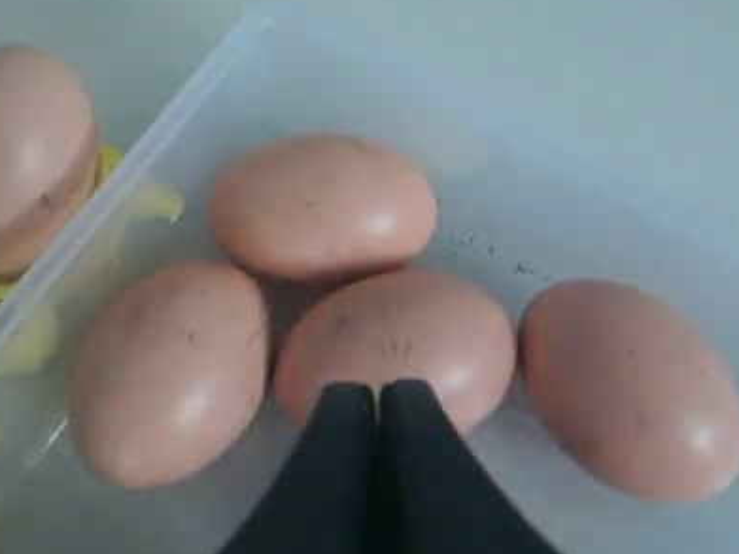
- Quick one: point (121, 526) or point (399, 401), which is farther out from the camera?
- Point (121, 526).
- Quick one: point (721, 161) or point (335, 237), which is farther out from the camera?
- Point (721, 161).
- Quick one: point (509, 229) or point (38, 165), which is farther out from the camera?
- Point (509, 229).
